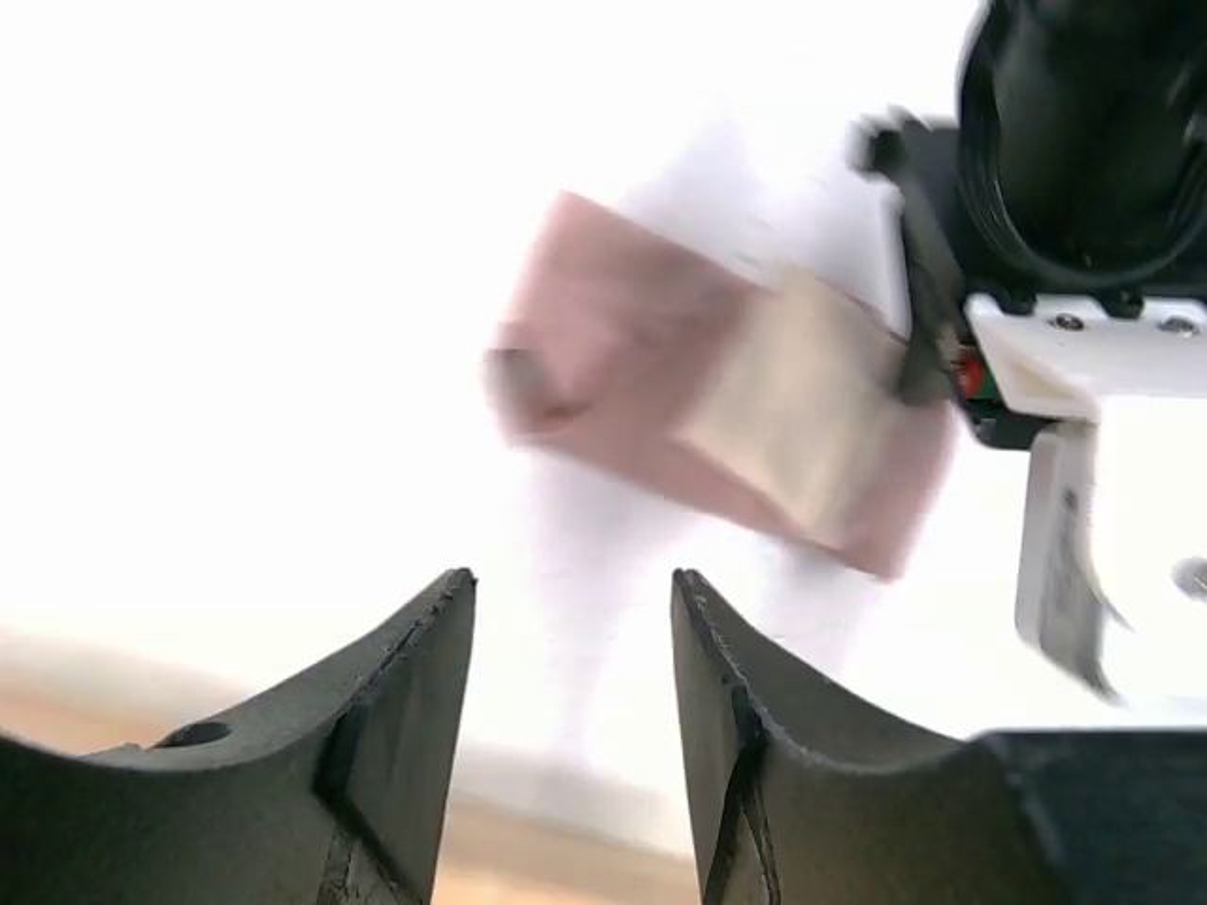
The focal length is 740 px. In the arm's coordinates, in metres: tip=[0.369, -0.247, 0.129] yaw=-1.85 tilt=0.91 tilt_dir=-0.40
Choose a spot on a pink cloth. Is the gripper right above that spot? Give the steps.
Pink cloth: at (623, 319)
Going straight down, the gripper lands at: (538, 545)
Offset right in the image ≈ 0.030 m
Offset up in the image ≈ 0.081 m
Image right, in the arm's axes = (cos(yaw), sin(yaw)) = (cos(-1.85), sin(-1.85)) = (-0.276, -0.961)
Image up, in the arm's axes = (-sin(yaw), cos(yaw)) = (0.961, -0.276)
Move = offset right × image right + offset up × image up = 0.030 × (-0.276, -0.961) + 0.081 × (0.961, -0.276) = (0.070, -0.051) m
Goal = tip + move = (0.369, -0.247) + (0.070, -0.051) = (0.439, -0.298) m
Length of the move = √(0.070² + (-0.051)²) = 0.087 m
Lined up (within 0.02 m)? 0.087 ≥ 0.02, so no
